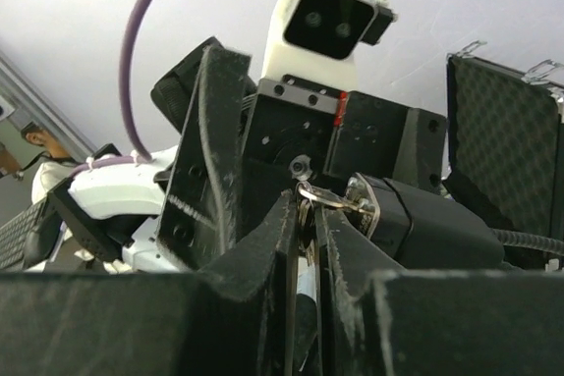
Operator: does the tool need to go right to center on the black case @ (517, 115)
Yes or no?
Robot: Yes
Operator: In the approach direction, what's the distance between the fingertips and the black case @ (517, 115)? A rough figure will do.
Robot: 0.27 metres
